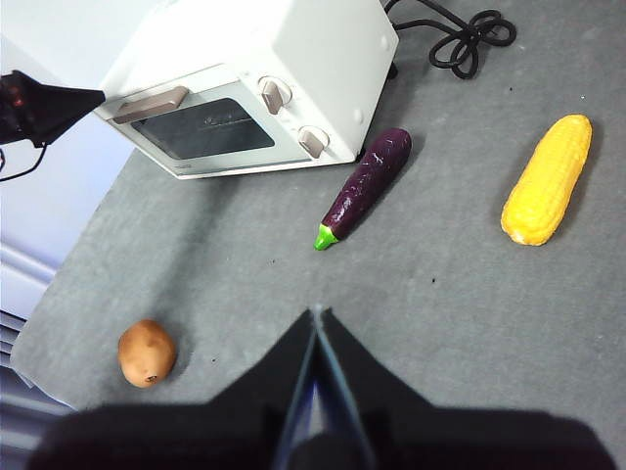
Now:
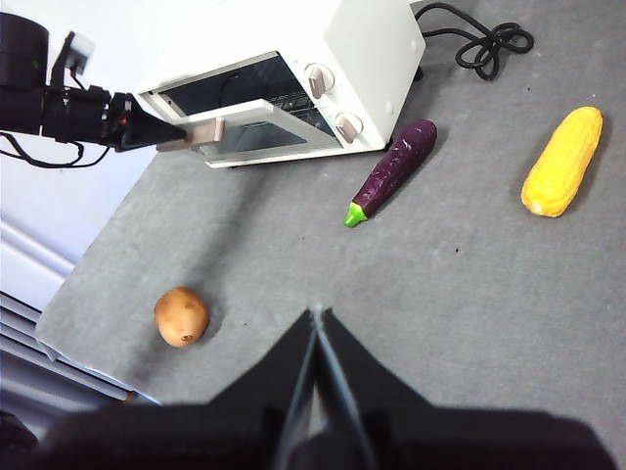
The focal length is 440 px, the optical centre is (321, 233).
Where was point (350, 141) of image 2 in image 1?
[317, 156]
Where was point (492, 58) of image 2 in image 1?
[470, 53]
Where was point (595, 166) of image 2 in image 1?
[584, 184]
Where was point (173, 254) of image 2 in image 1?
[143, 275]
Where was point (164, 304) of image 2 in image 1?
[127, 341]
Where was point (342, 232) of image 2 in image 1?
[314, 255]
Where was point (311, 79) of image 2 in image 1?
[264, 95]
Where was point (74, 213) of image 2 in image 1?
[55, 220]
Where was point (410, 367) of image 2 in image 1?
hidden
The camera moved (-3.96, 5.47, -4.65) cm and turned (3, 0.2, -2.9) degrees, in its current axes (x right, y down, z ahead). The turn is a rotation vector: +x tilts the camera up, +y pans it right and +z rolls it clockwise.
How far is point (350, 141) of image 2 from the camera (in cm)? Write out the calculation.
In image 1: (317, 156)
Lens distortion: small
With the camera's turn undone = (317, 156) rotated by (-3, -0.2, 2.9) degrees = (319, 179)
Parallax in y = 179 - 141 = 38 px
Pixels from centre = 179 - 233 = -54 px
Depth = (focal length × move down - pixels from centre × move ahead) / parallax = (440 × 5.47 - (-54) × (-4.65)) / 38 = (2406.8 - 251.1) / 38 = 2155.7 / 38 = 56.7 cm
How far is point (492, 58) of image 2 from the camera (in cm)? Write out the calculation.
In image 1: (470, 53)
Lens distortion: small
With the camera's turn undone = (470, 53) rotated by (-3, -0.2, 2.9) degrees = (474, 87)
Parallax in y = 87 - 58 = 29 px
Pixels from centre = 87 - 233 = -146 px
Depth = (focal length × move down - pixels from centre × move ahead) / parallax = (440 × 5.47 - (-146) × (-4.65)) / 29 = (2406.8 - 678.9) / 29 = 1727.9 / 29 = 59.6 cm
